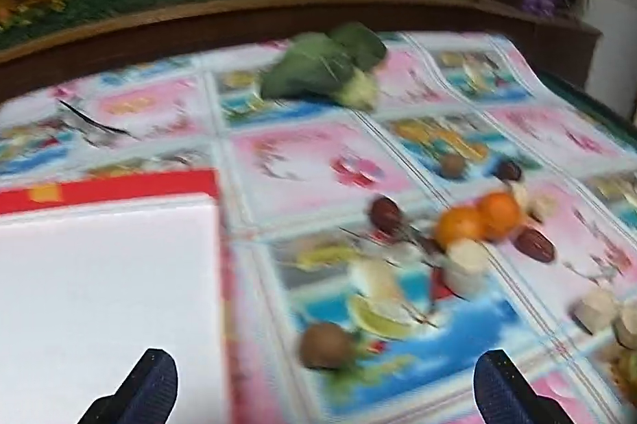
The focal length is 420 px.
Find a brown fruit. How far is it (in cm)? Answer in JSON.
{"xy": [328, 344], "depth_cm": 18.1}
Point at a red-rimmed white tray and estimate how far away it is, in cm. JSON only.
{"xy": [11, 307], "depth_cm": 19.3}
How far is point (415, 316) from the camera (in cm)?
21.5
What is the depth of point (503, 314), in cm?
21.6
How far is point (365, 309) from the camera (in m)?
0.218
